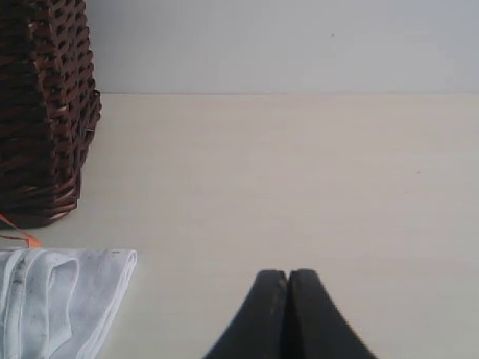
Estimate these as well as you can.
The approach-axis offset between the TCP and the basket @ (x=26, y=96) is 27.5 cm.
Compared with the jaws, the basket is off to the left.
